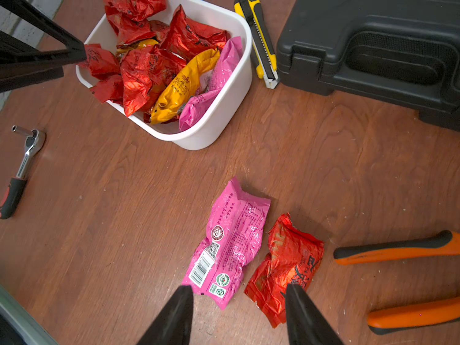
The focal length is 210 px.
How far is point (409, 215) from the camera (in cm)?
20.6
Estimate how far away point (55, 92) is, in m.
0.393
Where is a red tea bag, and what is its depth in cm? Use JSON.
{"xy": [291, 262], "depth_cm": 19.5}
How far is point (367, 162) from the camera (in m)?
0.227
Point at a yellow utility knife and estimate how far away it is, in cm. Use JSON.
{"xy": [261, 37], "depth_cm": 28.5}
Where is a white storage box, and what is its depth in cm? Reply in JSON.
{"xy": [200, 135], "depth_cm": 23.3}
